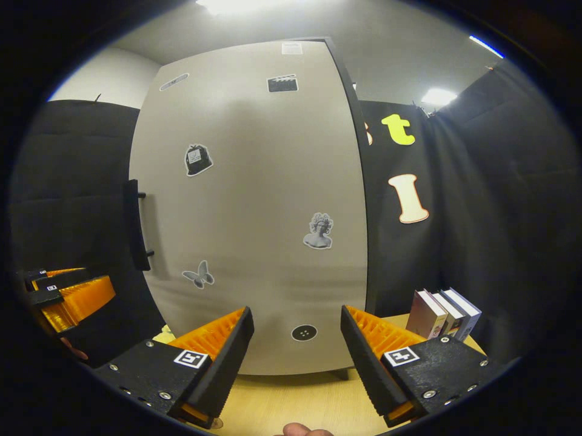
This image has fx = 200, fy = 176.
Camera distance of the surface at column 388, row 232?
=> 0.824 meters.
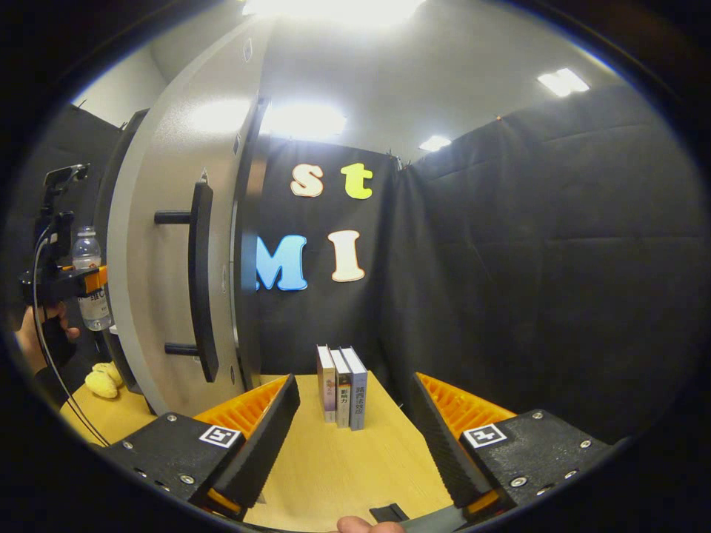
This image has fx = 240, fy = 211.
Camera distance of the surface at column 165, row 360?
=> 0.106 meters.
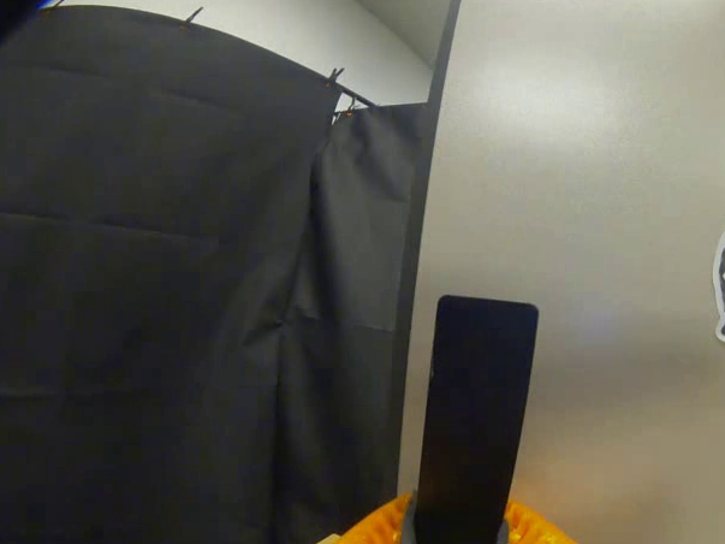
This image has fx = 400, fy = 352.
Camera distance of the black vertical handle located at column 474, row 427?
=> 0.108 meters.
